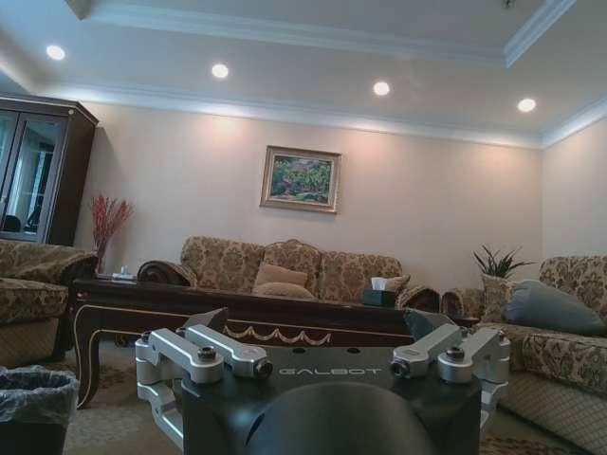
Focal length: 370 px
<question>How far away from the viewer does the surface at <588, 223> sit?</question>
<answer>3.34 m</answer>
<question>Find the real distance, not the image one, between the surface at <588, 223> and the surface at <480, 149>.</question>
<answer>1.25 m</answer>
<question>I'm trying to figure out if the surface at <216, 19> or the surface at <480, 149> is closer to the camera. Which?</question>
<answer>the surface at <216, 19></answer>
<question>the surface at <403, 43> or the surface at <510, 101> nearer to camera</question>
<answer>the surface at <403, 43></answer>
